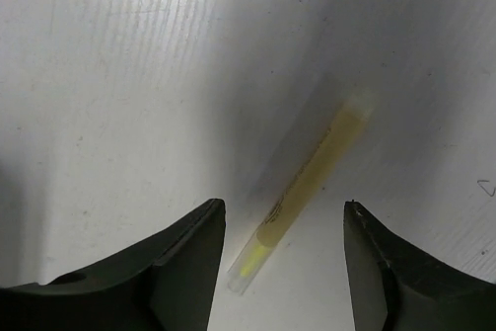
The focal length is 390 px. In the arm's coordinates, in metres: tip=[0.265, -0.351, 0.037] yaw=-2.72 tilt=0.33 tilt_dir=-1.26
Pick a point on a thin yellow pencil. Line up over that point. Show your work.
Thin yellow pencil: pixel (306, 185)
Spot straight below the gripper: (282, 176)
Offset right in the image: about 0.010 m
Offset up in the image: about -0.001 m
Image right, in the arm's axes = (cos(yaw), sin(yaw)) = (cos(-2.72), sin(-2.72)) = (-0.912, -0.409)
Image up, in the arm's axes = (-sin(yaw), cos(yaw)) = (0.409, -0.912)
Move = offset right * image right + offset up * image up = 0.010 * (-0.912, -0.409) + (-0.001) * (0.409, -0.912) = (-0.010, -0.003) m
Target = tip + move = (0.265, -0.351) + (-0.010, -0.003) = (0.255, -0.354) m
Distance to move = sqrt((-0.010)^2 + (-0.003)^2) = 0.010 m
Lined up to begin with (within 0.02 m)? 0.010 < 0.02, so yes
